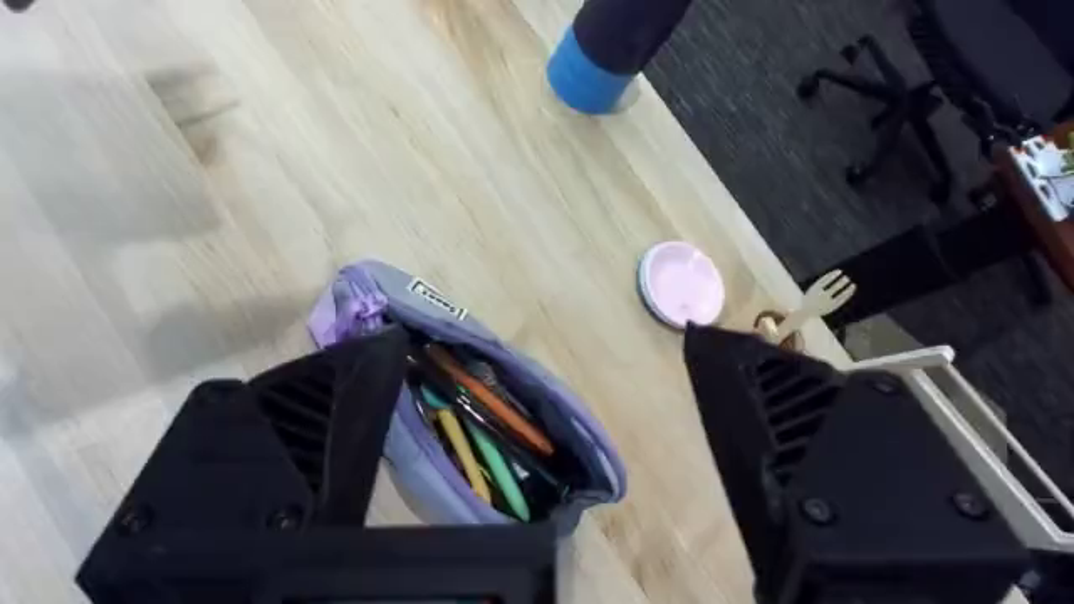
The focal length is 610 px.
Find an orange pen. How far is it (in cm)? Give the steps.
Position in the image: (509, 416)
Endpoints: (426, 346), (552, 452)
Span in pixels = sqrt((552 - 426)**2 + (452 - 346)**2) = 165 px
True span ~ 11.0 cm
Depth = focal length * true span / span in pixels = 610 * 11.0 / 165 = 40.7 cm
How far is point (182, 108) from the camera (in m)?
0.42
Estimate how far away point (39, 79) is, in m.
0.39
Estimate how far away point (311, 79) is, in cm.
47.1
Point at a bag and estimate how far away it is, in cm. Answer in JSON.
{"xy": [375, 294], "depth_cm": 33.5}
